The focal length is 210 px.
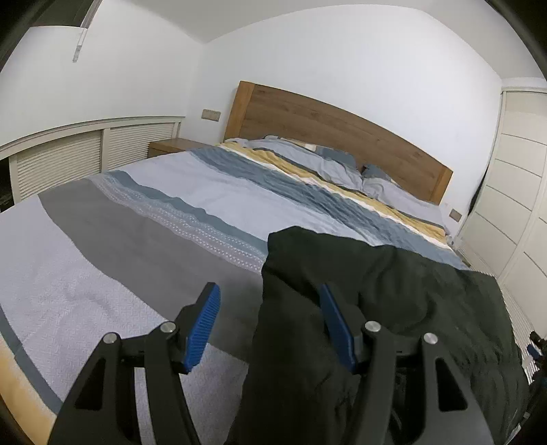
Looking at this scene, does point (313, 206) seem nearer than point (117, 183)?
No

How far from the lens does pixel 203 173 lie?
2.087 feet

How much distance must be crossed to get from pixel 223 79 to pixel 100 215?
1576 mm

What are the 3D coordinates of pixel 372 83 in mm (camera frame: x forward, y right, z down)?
(1124, 746, -1077)

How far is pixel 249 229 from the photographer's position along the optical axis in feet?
1.48

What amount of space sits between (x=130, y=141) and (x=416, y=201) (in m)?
1.99

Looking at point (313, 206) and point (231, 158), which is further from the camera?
point (231, 158)

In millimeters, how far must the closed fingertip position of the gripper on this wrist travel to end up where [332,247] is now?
92

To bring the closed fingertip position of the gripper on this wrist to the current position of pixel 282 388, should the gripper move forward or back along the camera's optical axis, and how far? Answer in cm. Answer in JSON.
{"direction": "back", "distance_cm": 2.9}

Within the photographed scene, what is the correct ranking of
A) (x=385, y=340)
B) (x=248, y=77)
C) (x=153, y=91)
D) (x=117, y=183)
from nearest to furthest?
(x=385, y=340)
(x=117, y=183)
(x=153, y=91)
(x=248, y=77)

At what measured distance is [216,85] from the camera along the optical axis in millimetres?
1374

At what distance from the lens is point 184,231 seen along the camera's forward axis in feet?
1.20

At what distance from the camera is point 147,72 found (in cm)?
89.5

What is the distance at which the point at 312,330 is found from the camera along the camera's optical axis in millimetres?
131

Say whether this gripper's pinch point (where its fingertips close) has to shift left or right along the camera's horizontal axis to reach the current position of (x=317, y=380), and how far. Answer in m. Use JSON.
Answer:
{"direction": "right", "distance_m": 0.028}

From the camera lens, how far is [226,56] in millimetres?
1243

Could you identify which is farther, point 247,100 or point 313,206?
point 247,100

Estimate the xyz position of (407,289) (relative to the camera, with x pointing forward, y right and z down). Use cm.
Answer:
(15.0, 11.9, 5.2)

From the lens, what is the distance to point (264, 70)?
125.6cm

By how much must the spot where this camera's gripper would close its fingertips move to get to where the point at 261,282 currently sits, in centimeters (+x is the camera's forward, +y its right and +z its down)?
(19.7, -1.5, 4.8)

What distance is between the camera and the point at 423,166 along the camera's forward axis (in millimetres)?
1258

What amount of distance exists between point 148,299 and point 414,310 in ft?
0.94

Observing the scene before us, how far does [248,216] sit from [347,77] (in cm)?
140.2

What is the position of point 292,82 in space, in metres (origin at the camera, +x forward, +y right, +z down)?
(1.261, 0.165, -1.088)

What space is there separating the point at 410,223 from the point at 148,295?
1.25 metres

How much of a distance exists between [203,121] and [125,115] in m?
0.71

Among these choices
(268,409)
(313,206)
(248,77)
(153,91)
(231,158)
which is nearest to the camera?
(268,409)
